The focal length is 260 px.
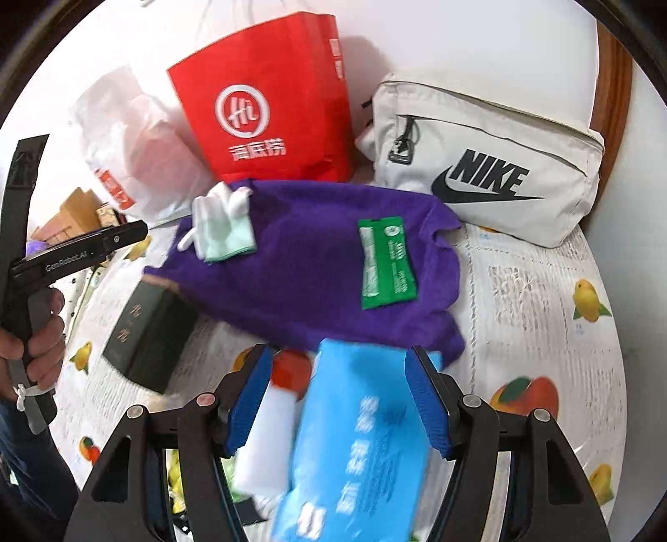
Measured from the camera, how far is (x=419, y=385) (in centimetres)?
9.7

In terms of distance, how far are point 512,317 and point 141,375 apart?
0.390m

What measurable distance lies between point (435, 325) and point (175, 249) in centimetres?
34.0

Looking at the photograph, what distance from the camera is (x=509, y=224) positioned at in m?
0.267

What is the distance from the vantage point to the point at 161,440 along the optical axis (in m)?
0.057

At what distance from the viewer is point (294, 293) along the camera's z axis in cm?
27.5

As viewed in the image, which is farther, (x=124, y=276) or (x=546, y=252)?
(x=124, y=276)

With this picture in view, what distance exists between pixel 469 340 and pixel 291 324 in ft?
0.544

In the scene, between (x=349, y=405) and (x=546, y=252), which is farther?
(x=546, y=252)

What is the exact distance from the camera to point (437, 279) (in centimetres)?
22.6

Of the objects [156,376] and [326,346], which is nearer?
[326,346]

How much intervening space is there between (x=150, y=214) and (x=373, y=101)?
41.8 cm

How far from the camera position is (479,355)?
8.17 inches

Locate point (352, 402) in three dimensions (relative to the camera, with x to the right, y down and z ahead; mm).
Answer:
(9, 76, 152)

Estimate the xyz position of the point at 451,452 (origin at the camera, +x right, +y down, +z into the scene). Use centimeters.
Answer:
(3.4, 5.1, 6.0)

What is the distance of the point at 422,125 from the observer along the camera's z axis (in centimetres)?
25.3

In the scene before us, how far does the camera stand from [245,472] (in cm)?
12.6

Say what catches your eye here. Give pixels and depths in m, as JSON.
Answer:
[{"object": "purple towel", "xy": [313, 271], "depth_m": 0.290}, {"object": "blue tissue pack", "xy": [363, 442], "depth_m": 0.135}, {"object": "red paper bag", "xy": [267, 104], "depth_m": 0.260}, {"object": "red cap", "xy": [292, 371], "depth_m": 0.231}, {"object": "beige Nike pouch", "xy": [488, 163], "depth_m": 0.233}, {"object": "dark green box", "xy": [150, 329], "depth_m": 0.210}]
